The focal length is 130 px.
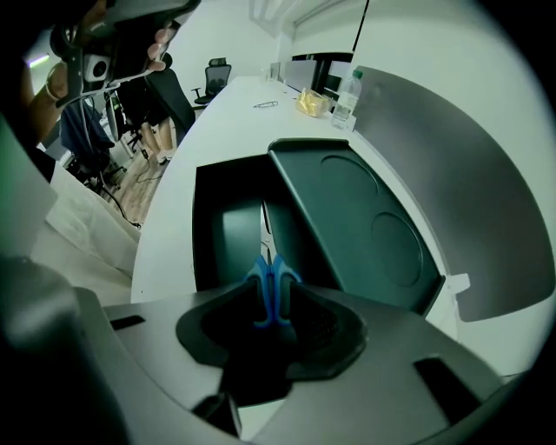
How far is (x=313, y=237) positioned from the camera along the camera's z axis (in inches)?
4.33

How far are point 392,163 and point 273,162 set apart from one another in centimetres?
39.7

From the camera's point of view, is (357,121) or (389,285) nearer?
(389,285)

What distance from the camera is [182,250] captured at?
15.2cm

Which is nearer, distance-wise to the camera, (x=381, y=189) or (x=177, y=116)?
(x=381, y=189)

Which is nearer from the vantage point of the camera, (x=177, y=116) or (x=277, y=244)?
(x=277, y=244)

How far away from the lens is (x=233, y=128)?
0.33 meters

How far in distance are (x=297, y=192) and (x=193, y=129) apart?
1.406ft

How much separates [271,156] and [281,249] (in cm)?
11.9

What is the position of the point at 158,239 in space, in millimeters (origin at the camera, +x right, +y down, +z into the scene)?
(-174, 29, 153)

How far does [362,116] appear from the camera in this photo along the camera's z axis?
0.36 metres

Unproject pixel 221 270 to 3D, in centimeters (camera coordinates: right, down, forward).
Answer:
(-6.7, 6.2, 14.5)

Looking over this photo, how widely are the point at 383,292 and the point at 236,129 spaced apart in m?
0.46

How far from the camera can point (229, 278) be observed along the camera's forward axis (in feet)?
0.47

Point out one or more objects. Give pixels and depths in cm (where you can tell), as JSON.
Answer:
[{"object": "container", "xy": [208, 204], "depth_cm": 18.1}, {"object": "scissors", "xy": [264, 282]}]

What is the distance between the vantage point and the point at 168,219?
17.1 centimetres

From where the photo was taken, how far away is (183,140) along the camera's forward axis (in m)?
0.28

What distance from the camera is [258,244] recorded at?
0.546 feet
